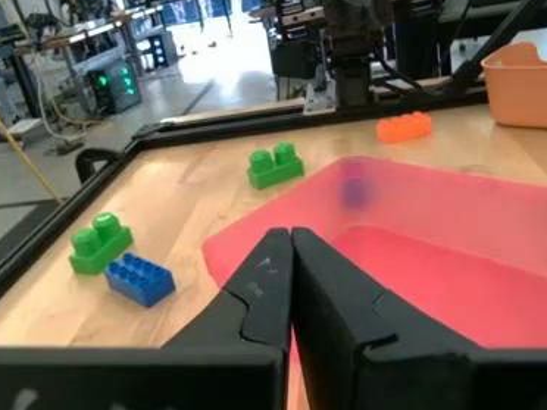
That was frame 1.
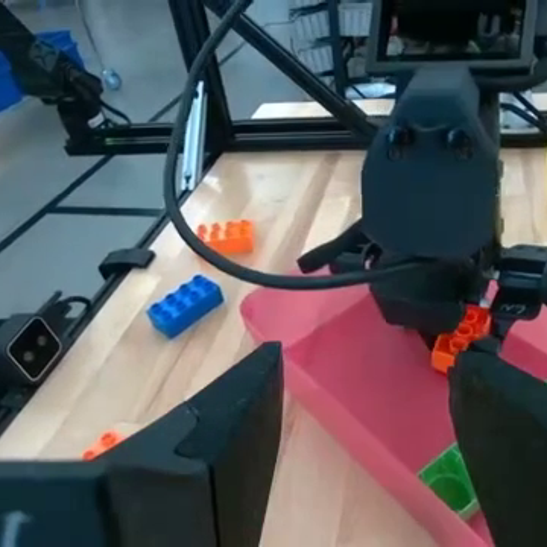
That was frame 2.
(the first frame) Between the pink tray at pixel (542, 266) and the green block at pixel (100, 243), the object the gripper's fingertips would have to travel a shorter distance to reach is the pink tray.
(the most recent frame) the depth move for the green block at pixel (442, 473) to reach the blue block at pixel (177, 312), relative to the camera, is farther
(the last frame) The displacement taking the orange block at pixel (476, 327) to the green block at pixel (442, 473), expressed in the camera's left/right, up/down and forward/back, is 0.040 metres left, 0.077 metres down and 0.063 metres back.
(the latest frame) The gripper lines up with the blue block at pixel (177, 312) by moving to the left.
